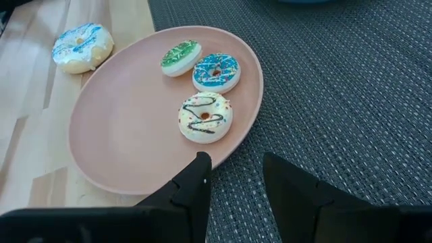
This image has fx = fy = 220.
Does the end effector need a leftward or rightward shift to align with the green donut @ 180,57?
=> To grasp the green donut @ 180,57, the jaws have to slide left.
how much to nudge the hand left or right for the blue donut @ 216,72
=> To be in line with the blue donut @ 216,72, the fingertips should slide 1.2 cm left.
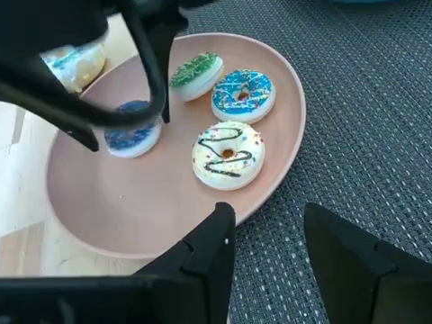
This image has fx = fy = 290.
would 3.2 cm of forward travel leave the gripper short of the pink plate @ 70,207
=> yes
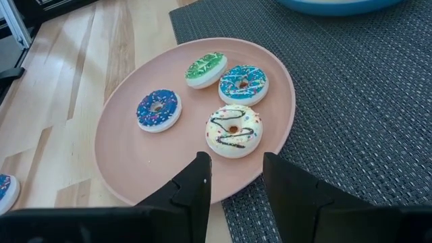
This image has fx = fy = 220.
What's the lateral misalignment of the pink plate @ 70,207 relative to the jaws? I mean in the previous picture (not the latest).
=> In the left-right direction, the pink plate @ 70,207 is displaced from the claw by 12.9 cm left.
